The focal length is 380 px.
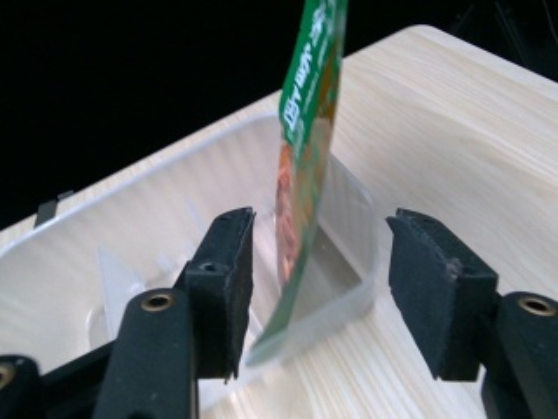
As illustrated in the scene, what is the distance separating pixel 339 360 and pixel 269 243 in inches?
4.45

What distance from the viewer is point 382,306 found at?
26.3 cm

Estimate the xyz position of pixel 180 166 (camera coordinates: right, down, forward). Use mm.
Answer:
(-73, -32, 283)

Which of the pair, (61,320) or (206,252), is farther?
(61,320)

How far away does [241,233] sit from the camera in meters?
0.089

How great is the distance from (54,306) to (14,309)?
3.6 centimetres

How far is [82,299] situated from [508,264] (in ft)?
1.063

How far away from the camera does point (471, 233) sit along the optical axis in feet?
0.916

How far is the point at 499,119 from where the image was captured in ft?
1.127

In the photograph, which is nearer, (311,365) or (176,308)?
(176,308)

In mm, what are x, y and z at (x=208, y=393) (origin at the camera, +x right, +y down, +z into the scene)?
(-44, 116, 237)

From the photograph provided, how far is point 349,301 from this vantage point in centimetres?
22.6

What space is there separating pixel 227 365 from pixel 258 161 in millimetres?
244

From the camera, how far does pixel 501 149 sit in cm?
32.1

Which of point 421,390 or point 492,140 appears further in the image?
point 492,140

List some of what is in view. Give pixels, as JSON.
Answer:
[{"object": "bag", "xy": [309, 147]}]

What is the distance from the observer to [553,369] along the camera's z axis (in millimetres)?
52

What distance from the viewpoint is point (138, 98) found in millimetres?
862
